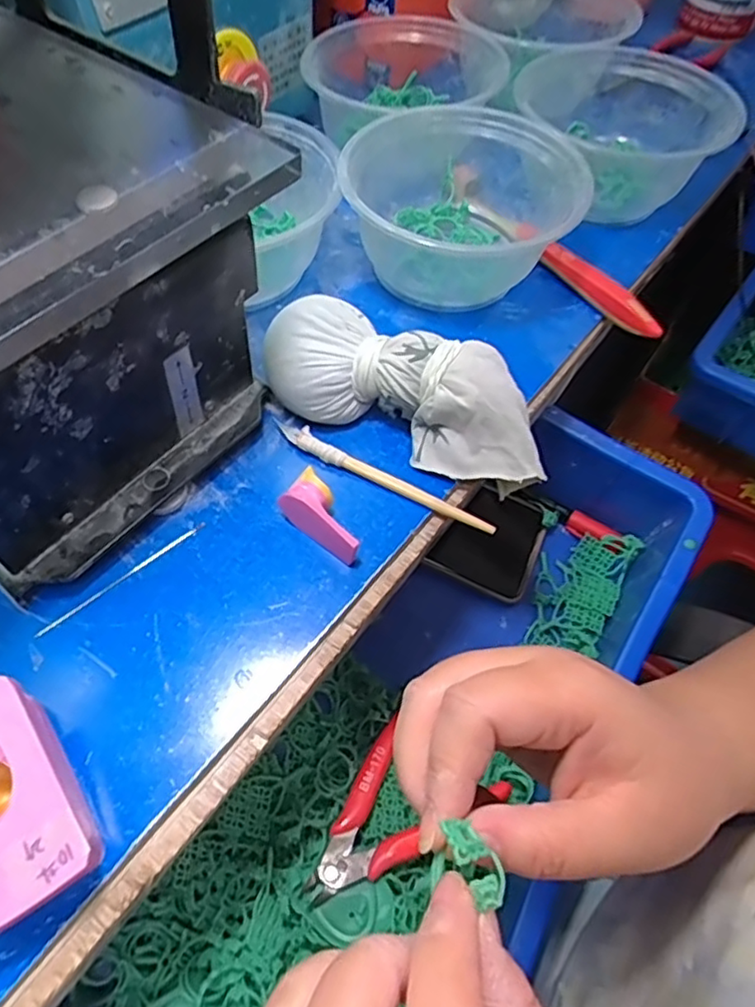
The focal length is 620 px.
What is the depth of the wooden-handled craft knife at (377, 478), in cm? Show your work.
Edges: (278, 423), (489, 534)
True span across the line of sight ≈ 11.8 cm
Apparent span = √((489 − 278)² + (534 − 423)²) = 238 px
Depth = focal length × true span ÷ apparent span = 620 × 11.8 ÷ 238 = 30.7 cm
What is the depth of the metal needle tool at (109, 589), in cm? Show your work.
Edges: (35, 637), (204, 524)
True span across the line of sight ≈ 9.2 cm
Apparent span = √((204 − 35)² + (637 − 524)²) = 203 px
Depth = focal length × true span ÷ apparent span = 620 × 9.2 ÷ 203 = 28.1 cm
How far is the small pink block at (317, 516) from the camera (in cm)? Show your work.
Edges: (290, 485), (355, 559)
True span across the line of sight ≈ 4.5 cm
Apparent span = √((355 − 290)² + (559 − 485)²) = 98 px
Depth = focal length × true span ÷ apparent span = 620 × 4.5 ÷ 98 = 28.5 cm
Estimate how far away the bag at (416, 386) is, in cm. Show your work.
Edges: (262, 348), (530, 429)
True span across the line of sight ≈ 13.8 cm
Apparent span = √((530 − 262)² + (429 − 348)²) = 280 px
Depth = focal length × true span ÷ apparent span = 620 × 13.8 ÷ 280 = 30.6 cm
